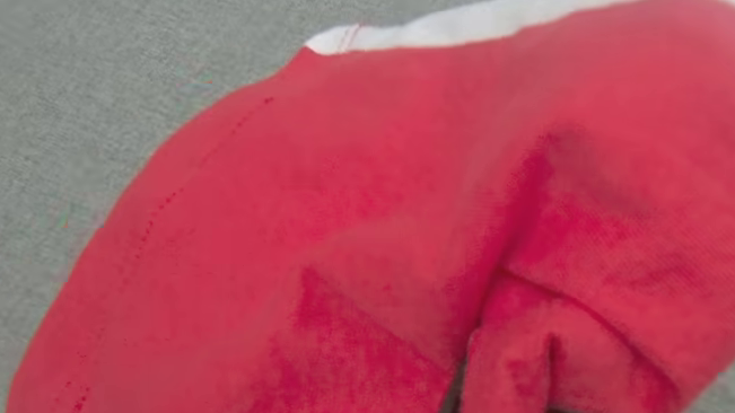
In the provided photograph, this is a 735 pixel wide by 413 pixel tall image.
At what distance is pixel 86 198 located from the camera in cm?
22.5

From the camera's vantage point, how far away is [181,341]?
0.132 m

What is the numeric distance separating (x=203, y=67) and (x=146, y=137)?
3.4cm

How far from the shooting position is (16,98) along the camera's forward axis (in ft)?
0.880

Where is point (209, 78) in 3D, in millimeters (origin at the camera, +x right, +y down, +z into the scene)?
(-56, -45, 236)

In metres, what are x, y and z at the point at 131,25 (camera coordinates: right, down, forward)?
(-0.092, -0.071, 0.269)

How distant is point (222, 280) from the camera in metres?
0.135

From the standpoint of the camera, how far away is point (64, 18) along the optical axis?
0.943ft

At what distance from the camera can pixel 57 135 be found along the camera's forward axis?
0.247m

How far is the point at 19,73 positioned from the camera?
0.908 ft

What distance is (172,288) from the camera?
141 mm
